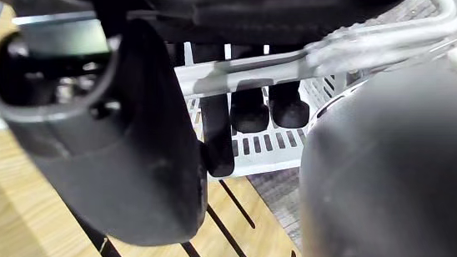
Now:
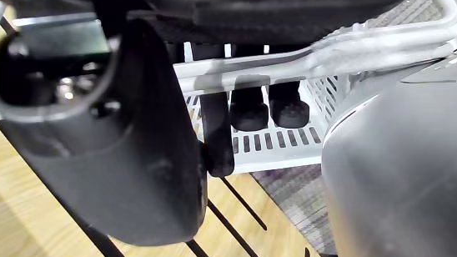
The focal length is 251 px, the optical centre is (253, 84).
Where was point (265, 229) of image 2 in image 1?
[254, 229]
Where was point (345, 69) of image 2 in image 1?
moved
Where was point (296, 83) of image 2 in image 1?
on the gripper
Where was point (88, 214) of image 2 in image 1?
on the gripper
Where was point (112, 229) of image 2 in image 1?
on the gripper
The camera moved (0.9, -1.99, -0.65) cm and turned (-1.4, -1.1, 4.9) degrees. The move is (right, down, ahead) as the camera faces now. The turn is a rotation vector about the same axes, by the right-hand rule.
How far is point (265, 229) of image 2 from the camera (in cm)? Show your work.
In image 1: (254, 229)
Lens distortion: small
With the camera's turn undone = (254, 229) rotated by (1.4, 1.1, -4.9) degrees = (271, 220)
Parallax in y = 220 - 229 = -9 px, too small to triangulate
Estimated depth: about 44.1 cm
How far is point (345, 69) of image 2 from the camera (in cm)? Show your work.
In image 1: it moved, so can't triangulate
Estimated depth: about 8.8 cm
